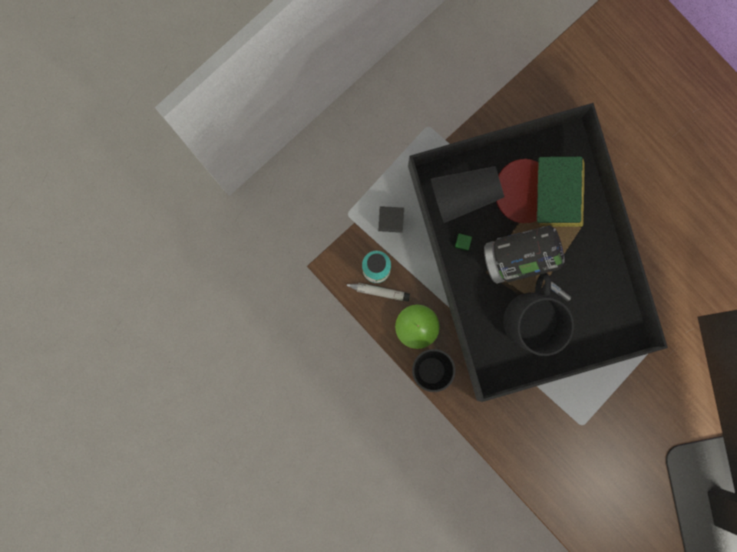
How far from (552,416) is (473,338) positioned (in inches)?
7.10

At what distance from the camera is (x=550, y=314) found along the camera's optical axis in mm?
2398

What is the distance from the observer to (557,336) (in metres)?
2.375

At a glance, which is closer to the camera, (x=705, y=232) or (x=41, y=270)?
(x=705, y=232)

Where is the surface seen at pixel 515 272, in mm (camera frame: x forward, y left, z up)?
(2323, -226, 5)

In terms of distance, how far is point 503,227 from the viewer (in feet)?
8.082

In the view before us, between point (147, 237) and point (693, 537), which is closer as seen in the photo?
point (693, 537)

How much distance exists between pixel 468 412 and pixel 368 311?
230mm

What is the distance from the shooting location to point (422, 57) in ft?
10.675

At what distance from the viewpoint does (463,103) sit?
324.7cm

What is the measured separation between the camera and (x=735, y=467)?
7.574ft

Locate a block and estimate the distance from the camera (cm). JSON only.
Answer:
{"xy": [391, 219], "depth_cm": 241.5}

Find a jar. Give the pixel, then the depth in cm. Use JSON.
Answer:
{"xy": [524, 254], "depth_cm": 230.9}

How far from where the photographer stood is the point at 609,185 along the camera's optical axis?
7.897 ft

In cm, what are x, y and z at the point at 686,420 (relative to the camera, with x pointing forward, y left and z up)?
(244.6, -51.6, -23.5)

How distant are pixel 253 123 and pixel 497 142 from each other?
53.1cm

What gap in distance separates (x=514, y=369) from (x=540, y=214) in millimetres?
269

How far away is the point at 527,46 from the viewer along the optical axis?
325.4cm

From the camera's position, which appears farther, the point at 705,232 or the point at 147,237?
the point at 147,237
